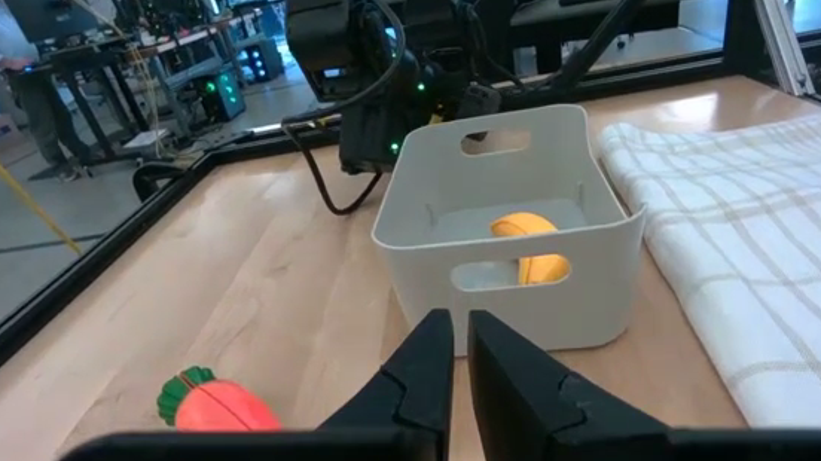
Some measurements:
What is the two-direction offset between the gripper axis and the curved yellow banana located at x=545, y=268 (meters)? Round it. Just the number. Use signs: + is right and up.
[0.06, -0.04]
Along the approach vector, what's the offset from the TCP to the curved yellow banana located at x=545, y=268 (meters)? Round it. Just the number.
0.15
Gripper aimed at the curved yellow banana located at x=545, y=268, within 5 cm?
No.
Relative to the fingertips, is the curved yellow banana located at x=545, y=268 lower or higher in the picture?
Higher.
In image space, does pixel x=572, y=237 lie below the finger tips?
No.
